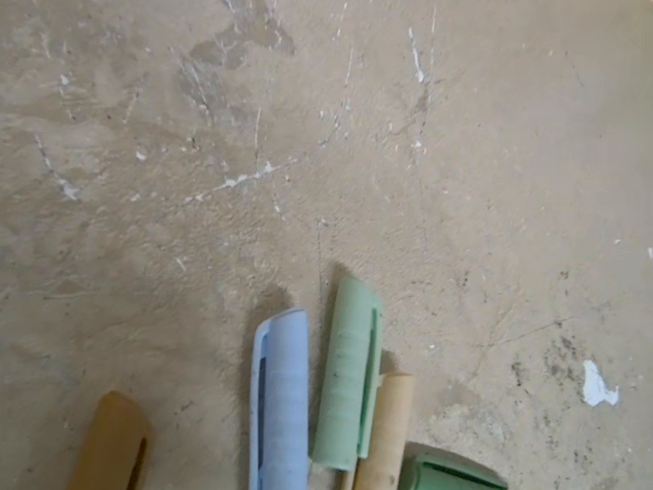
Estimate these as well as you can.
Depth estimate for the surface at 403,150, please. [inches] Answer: Roughly 8.1 in from the viewpoint.
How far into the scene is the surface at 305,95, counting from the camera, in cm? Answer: 18.5 cm from the camera.
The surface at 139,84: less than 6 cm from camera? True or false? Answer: False.
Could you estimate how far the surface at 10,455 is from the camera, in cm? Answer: Roughly 10.9 cm.
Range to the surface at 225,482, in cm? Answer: Approximately 13.2 cm.
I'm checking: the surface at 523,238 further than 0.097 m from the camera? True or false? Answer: True.
